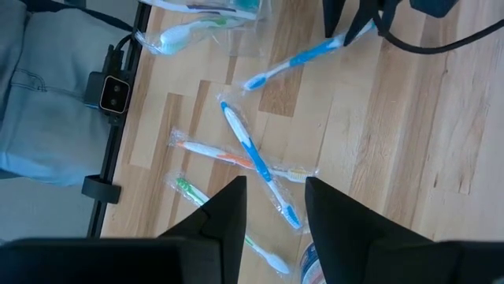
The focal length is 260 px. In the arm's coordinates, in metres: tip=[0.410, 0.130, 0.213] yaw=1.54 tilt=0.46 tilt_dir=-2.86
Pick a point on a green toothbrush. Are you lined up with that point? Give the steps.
Green toothbrush: at (193, 193)
Going straight down, the gripper lands at: (285, 170)
Gap right in the picture ~ -0.123 m
Gap up in the picture ~ -0.032 m
Picture right, in the arm's axes = (cos(yaw), sin(yaw)) = (cos(1.54), sin(1.54)) = (0.031, 1.000)
Picture up, in the arm's axes = (-sin(yaw), cos(yaw)) = (-1.000, 0.031)
Move = gap right * picture right + gap up * picture up = -0.123 * (0.031, 1.000) + (-0.032) * (-1.000, 0.031) = (0.028, -0.124) m
Goal = tip + move = (0.410, 0.130) + (0.028, -0.124) = (0.438, 0.006) m
Length of the move = sqrt(0.028**2 + (-0.124)**2) = 0.127 m
Lined up (within 0.02 m)? 0.127 >= 0.02, so no
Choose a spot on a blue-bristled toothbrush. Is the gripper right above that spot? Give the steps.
Blue-bristled toothbrush: at (287, 211)
Going straight down, the gripper lands at: (285, 170)
Gap right in the picture ~ 0.003 m
Gap up in the picture ~ -0.049 m
Picture right, in the arm's axes = (cos(yaw), sin(yaw)) = (cos(1.54), sin(1.54)) = (0.031, 1.000)
Picture up, in the arm's axes = (-sin(yaw), cos(yaw)) = (-1.000, 0.031)
Move = gap right * picture right + gap up * picture up = 0.003 * (0.031, 1.000) + (-0.049) * (-1.000, 0.031) = (0.049, 0.001) m
Goal = tip + move = (0.410, 0.130) + (0.049, 0.001) = (0.459, 0.131) m
Length of the move = sqrt(0.049**2 + 0.001**2) = 0.049 m
Lined up (within 0.02 m)? 0.049 >= 0.02, so no
